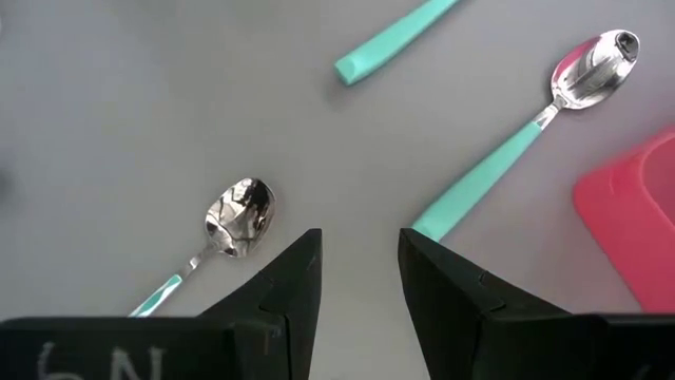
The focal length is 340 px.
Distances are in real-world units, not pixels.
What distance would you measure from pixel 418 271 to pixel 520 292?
0.027m

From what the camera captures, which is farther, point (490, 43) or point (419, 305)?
point (490, 43)

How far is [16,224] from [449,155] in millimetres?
312

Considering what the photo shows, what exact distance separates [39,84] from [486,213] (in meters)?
0.342

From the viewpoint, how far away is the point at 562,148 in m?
0.231

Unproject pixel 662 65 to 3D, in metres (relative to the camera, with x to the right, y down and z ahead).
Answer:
(0.226, -0.084, 0.234)

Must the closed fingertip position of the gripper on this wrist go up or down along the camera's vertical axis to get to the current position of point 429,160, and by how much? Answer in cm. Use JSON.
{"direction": "up", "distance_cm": 3.7}

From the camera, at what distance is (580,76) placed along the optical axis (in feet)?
0.728

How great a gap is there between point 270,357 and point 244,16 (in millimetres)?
268

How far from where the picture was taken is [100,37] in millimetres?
262

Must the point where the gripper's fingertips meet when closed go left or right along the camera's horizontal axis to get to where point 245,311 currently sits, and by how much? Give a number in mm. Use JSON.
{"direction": "left", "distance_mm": 26}

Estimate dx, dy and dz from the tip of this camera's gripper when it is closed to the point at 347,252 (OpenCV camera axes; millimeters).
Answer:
(-3, 25, 119)

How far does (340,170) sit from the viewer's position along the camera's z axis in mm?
236

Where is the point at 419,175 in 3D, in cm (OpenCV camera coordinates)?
(5.7, -0.8, 23.3)

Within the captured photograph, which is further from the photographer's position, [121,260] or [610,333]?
[121,260]

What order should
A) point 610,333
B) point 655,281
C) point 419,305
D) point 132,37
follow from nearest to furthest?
point 610,333 → point 419,305 → point 655,281 → point 132,37

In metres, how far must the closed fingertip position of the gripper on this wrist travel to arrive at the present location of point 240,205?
0.128

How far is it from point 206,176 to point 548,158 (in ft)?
0.775

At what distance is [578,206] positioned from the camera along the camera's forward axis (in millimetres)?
219

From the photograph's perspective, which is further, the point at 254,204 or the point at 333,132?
the point at 333,132

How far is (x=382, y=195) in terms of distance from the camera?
23.2 centimetres

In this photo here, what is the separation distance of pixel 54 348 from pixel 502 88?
265mm

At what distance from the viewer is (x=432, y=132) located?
237mm

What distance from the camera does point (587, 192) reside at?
0.206 metres

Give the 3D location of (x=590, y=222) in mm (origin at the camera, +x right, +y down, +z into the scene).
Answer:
(161, 22, 214)

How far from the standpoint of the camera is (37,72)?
10.27 inches

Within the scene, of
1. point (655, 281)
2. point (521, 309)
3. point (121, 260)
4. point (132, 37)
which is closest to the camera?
point (521, 309)
